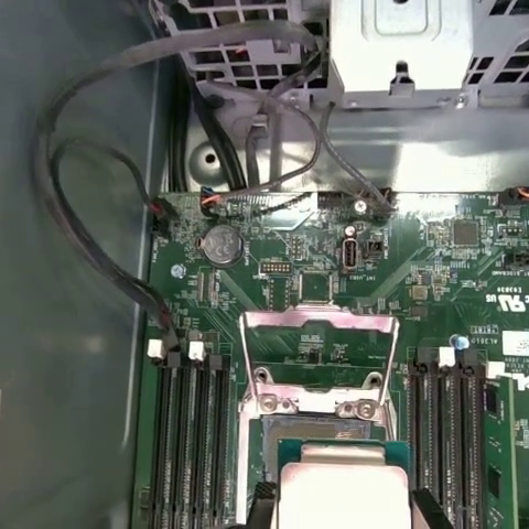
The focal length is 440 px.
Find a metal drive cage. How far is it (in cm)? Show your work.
Location: (397, 50)
Edge pixels: (331, 45), (472, 45)
Apparent size = 472 − 331 = 141 px
Physical size ≈ 4.7 cm
Depth = focal length × physical size / apparent size = 440 × 4.7 / 141 = 14.7 cm
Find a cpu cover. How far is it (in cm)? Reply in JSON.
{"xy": [287, 319], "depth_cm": 17.1}
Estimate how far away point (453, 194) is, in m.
0.222
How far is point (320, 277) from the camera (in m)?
0.223
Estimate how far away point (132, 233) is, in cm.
22.0
